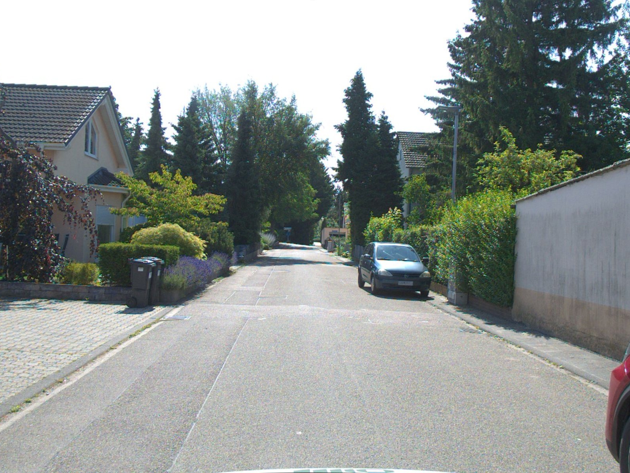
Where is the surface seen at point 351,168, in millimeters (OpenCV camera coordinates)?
(2490, -4484, 43841)

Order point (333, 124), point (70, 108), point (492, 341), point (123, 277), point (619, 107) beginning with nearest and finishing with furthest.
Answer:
point (492, 341)
point (123, 277)
point (70, 108)
point (619, 107)
point (333, 124)

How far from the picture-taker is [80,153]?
23082mm

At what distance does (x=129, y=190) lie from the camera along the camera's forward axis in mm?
25304

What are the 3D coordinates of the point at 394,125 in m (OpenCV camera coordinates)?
(5.60, -7.41, 44.75)

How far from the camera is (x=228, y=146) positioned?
43.2 meters

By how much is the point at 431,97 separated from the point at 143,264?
33201 millimetres

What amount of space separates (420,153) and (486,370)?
38.7 meters

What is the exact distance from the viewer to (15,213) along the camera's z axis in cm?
1448

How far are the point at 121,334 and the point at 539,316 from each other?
23.7ft

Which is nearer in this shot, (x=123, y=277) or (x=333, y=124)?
(x=123, y=277)

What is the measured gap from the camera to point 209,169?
125 feet

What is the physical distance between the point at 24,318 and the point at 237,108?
3183 cm

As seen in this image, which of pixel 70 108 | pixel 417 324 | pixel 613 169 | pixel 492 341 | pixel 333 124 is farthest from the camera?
pixel 333 124

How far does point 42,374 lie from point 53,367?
19 centimetres

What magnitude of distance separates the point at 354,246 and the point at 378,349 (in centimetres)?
3662

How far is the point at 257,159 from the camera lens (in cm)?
4404

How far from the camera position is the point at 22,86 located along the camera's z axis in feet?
79.4

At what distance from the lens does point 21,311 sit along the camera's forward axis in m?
11.9

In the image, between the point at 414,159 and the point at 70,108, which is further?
the point at 414,159

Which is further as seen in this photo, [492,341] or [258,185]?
[258,185]

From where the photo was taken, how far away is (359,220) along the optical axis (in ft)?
143

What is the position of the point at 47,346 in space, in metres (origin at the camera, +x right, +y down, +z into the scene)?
(-3.53, 1.38, 8.38)
